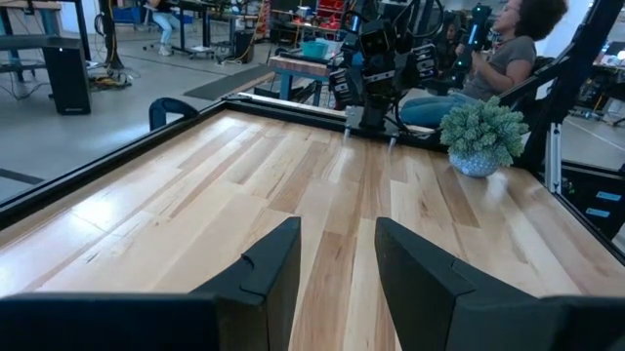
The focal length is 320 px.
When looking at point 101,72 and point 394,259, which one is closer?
point 394,259

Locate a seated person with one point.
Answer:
[508, 49]

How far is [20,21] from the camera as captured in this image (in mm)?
3108

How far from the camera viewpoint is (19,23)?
3090 mm

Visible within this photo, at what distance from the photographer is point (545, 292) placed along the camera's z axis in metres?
0.35

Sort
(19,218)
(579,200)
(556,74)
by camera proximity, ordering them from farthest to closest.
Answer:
(579,200), (556,74), (19,218)

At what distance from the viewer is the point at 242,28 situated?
487.0 cm

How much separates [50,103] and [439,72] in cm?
373.0

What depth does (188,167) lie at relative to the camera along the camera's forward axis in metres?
0.50

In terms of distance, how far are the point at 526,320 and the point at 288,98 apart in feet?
6.29

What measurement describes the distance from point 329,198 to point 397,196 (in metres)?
0.12

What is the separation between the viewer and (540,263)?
1.320ft

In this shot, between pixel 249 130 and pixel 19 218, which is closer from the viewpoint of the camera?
pixel 19 218

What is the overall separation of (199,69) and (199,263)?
5.20m

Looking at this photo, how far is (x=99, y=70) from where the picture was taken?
3.81m

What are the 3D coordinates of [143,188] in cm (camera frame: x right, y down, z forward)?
(-23.1, 1.4, 42.4)

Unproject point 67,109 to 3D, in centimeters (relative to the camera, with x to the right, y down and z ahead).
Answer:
(-225.7, -62.9, 286.2)

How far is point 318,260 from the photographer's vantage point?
0.35 meters
